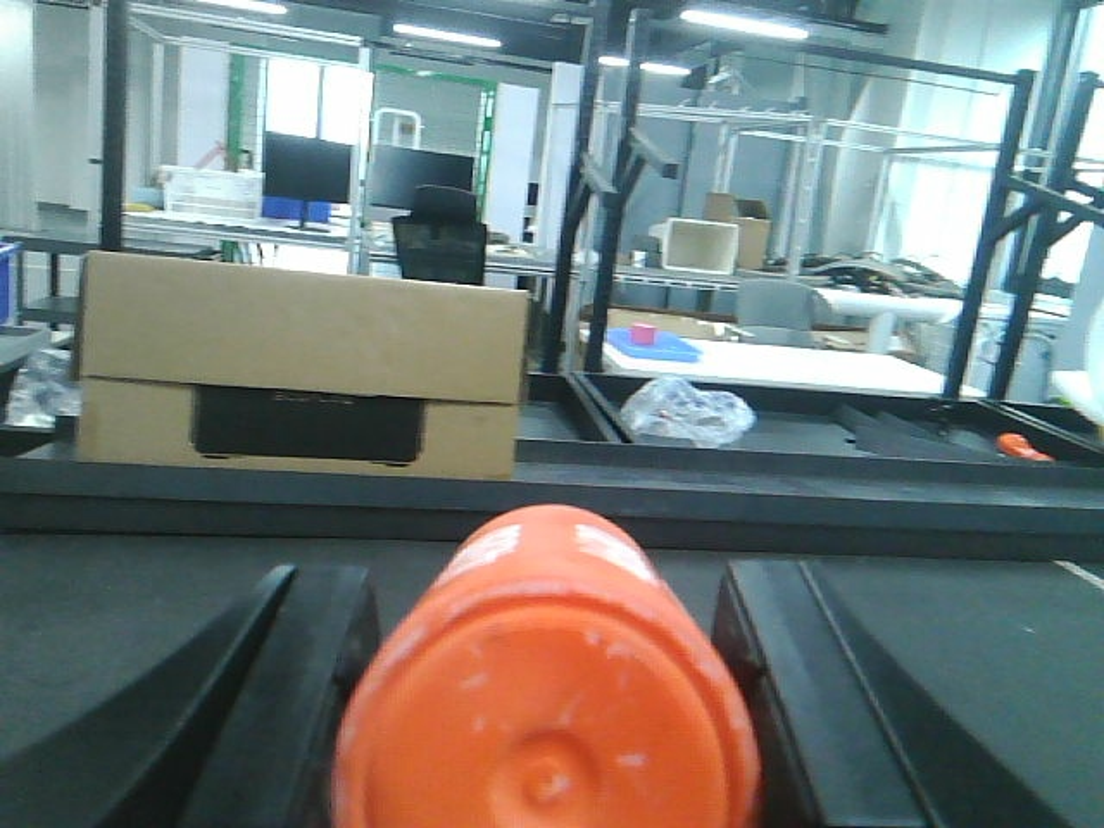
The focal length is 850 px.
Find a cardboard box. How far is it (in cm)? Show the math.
Location: (228, 366)
Opposite edges: (80, 355), (520, 386)
Size in pixels = √((520 − 80)² + (386 − 355)²) = 441 px
Actual size ≈ 46.0 cm
Depth = focal length × actual size ÷ size in pixels = 850 × 46.0 ÷ 441 = 88.7 cm
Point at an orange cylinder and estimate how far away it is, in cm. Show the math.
Location: (549, 690)
Opposite edges: (370, 666), (723, 666)
Size in pixels = 723 − 370 = 353 px
Actual size ≈ 3.6 cm
Depth = focal length × actual size ÷ size in pixels = 850 × 3.6 ÷ 353 = 8.7 cm
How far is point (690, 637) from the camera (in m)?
0.089
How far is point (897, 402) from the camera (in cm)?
212.9
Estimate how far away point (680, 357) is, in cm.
237.2
